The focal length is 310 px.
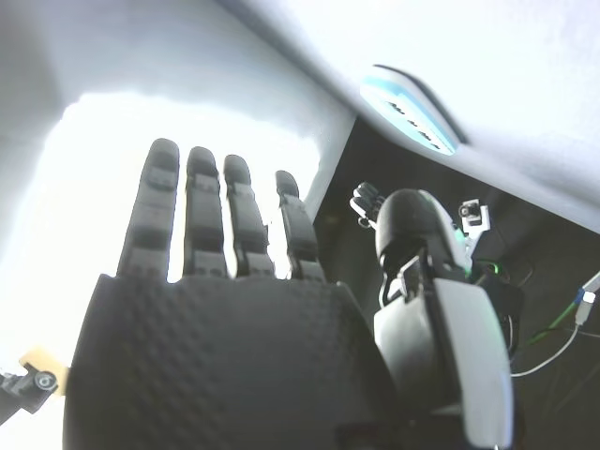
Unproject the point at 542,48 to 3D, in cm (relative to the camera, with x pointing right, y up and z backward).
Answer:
(13.2, 11.3, -17.1)

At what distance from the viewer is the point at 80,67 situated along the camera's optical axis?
0.29 metres

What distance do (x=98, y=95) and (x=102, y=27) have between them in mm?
61

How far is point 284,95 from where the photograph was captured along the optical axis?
0.49 metres

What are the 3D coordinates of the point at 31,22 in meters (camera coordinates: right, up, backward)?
(-0.234, 0.189, -0.248)

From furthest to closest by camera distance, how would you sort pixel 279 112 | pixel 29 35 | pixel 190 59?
1. pixel 279 112
2. pixel 190 59
3. pixel 29 35

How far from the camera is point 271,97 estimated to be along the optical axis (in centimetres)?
47.5

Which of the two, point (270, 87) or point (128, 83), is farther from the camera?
point (270, 87)

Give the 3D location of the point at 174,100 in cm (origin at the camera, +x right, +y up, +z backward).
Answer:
(-16.0, 17.4, -36.6)

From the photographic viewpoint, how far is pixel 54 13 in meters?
0.26

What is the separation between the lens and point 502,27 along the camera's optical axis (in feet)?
0.56

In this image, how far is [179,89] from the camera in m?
0.36

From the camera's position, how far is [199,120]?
1.311ft

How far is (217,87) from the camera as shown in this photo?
0.40m

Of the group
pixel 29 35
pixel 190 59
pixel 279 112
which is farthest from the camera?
pixel 279 112

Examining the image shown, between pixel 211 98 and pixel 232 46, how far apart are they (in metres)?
0.07

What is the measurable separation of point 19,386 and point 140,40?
369 mm

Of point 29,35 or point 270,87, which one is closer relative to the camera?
point 29,35

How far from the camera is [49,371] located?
1.025 feet

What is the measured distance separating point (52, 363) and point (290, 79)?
0.48m

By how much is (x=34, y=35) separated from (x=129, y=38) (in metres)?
0.08

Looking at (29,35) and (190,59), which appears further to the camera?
(190,59)

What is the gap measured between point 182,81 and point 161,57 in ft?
0.11
